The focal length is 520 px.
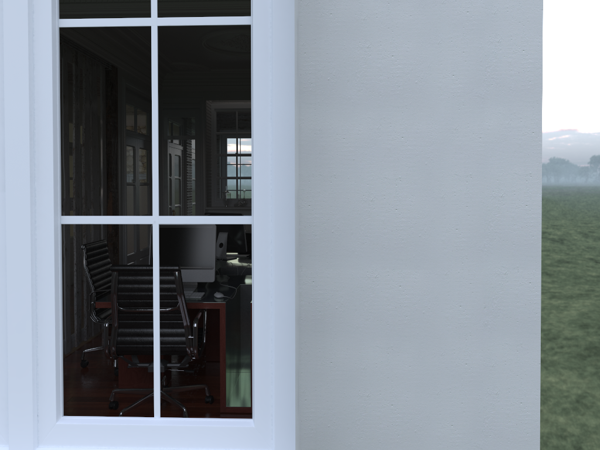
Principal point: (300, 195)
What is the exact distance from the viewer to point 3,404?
1.44 m

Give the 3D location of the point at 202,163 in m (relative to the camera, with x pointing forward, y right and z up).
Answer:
(7.04, -1.32, 0.44)

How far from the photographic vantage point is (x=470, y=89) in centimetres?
150

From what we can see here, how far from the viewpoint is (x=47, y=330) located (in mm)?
1436

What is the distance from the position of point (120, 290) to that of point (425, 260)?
224 centimetres

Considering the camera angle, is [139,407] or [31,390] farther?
[139,407]

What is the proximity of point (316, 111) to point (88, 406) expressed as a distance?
3.02m

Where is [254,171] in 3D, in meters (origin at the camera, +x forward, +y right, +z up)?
(1.40, -0.12, 0.07)

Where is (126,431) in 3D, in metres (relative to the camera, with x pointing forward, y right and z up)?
(1.43, -0.48, -0.65)

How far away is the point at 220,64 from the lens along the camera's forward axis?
6.40 metres

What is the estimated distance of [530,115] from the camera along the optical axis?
4.89 ft

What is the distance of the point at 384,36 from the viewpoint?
1.50 meters

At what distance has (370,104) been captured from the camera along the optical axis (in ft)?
4.95

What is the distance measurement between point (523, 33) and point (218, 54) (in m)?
4.86

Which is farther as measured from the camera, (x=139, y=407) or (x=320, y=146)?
(x=139, y=407)

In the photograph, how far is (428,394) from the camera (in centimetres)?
152

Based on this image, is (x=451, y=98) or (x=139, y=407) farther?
(x=139, y=407)

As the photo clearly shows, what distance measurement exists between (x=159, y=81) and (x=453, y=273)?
6.10 meters

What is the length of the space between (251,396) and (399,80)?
2.59 m

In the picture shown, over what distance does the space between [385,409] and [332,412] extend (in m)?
0.16

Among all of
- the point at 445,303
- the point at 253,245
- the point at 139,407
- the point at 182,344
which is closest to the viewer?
the point at 253,245

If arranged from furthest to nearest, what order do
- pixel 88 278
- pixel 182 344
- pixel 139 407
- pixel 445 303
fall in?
1. pixel 88 278
2. pixel 139 407
3. pixel 182 344
4. pixel 445 303

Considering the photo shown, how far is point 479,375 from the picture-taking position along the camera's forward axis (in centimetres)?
151
